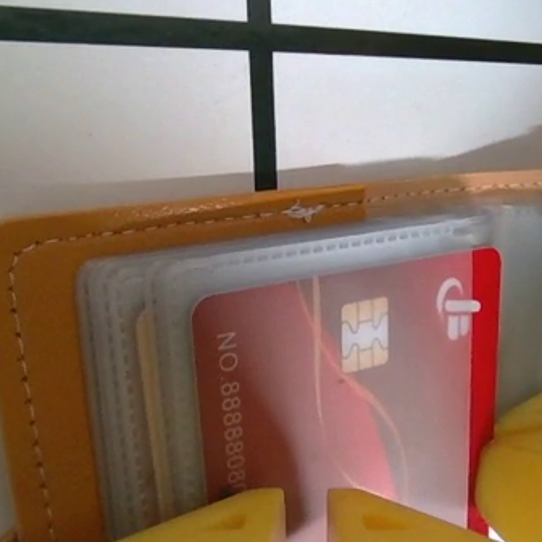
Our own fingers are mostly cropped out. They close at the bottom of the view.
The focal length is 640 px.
**Question:** left/right + up/down from the gripper's centerline to the card holder at pixel (41, 362)
(Unit: centimeters) No need to be exact.
**Answer:** Left: 3cm; up: 3cm

**Question:** I want to know how far the card holder at pixel (41, 362) is from the camera. (Unit: centimeters) No need to be exact.
**Answer:** About 8cm

